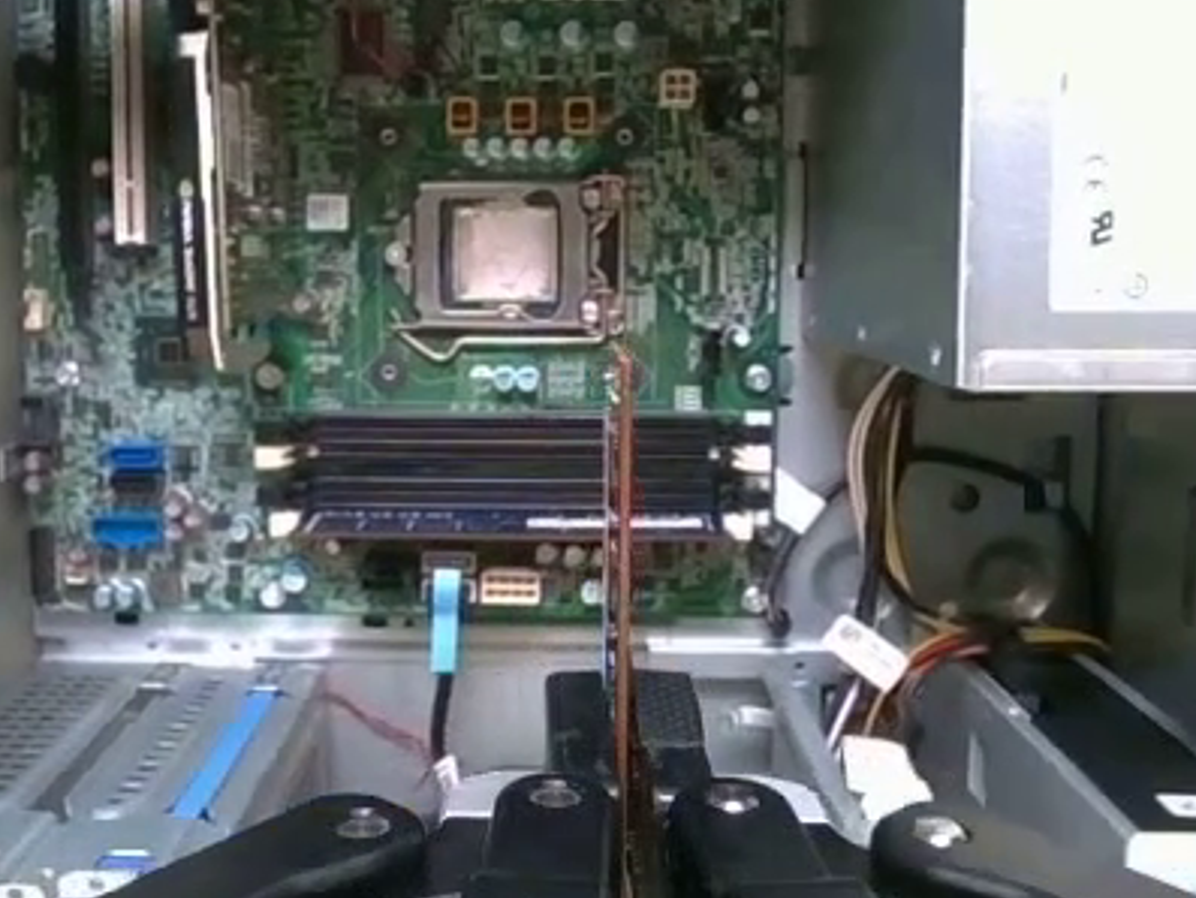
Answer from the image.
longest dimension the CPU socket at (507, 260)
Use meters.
About 0.070 m.
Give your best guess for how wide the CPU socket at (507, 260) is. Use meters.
About 0.049 m.
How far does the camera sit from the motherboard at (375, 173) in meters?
About 0.381 m.
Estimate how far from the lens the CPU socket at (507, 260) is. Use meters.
About 0.377 m.
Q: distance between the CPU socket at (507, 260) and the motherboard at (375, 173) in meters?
About 0.051 m.
